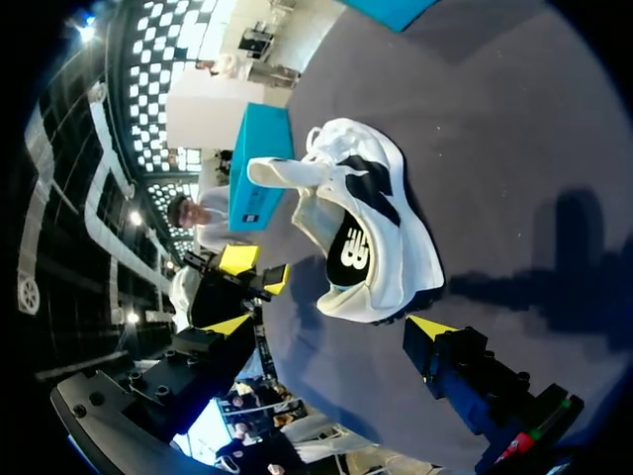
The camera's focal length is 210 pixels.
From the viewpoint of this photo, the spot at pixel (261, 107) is 545 mm away.
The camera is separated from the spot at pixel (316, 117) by 414 mm.
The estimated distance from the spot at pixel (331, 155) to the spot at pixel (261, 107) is 522 mm.
